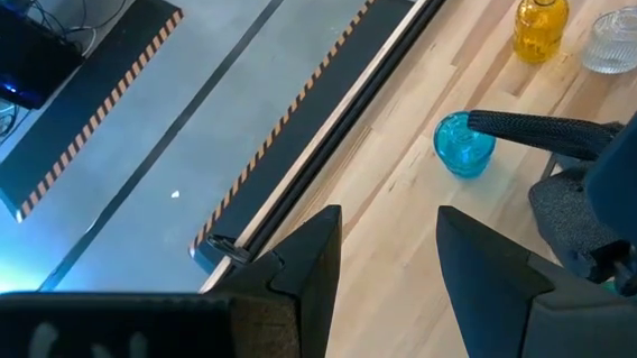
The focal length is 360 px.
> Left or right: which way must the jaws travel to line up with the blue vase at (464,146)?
Confirmed: right.
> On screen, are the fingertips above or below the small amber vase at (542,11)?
In the picture, the fingertips are below the small amber vase at (542,11).
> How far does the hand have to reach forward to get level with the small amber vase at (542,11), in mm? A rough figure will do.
Estimated 376 mm.
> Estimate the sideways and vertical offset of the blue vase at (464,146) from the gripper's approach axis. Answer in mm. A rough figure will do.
It's 105 mm right and 70 mm down.
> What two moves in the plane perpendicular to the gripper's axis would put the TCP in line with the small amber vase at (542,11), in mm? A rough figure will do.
Shift 208 mm right and 74 mm up.
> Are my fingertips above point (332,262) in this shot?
Yes.
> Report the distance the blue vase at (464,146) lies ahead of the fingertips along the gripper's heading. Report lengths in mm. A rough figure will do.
Roughly 291 mm ahead of the tips.
